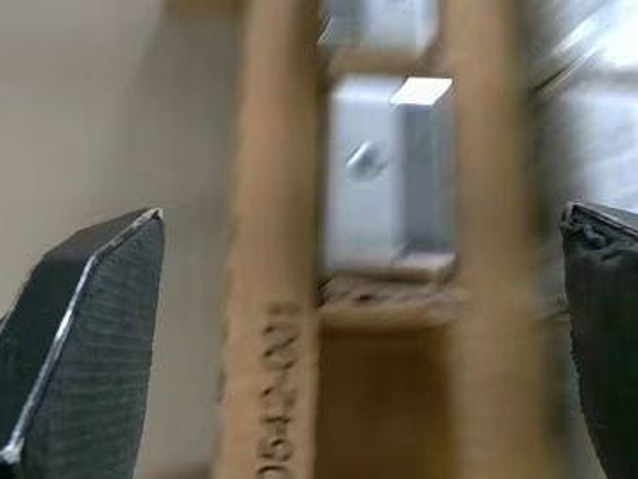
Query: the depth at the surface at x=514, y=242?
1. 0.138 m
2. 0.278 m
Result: 1
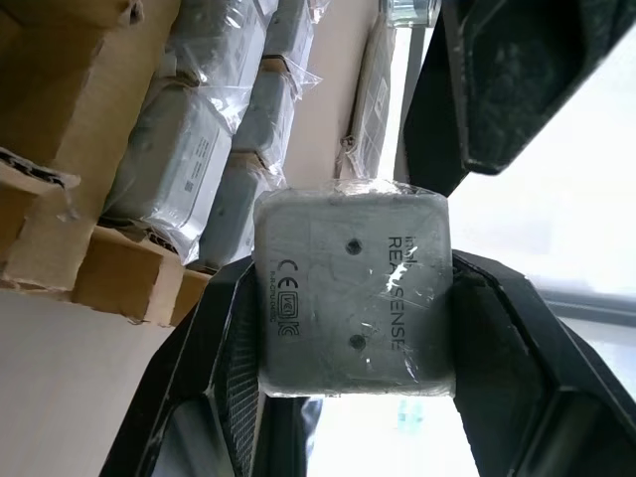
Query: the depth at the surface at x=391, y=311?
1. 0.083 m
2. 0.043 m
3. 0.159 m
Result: 1
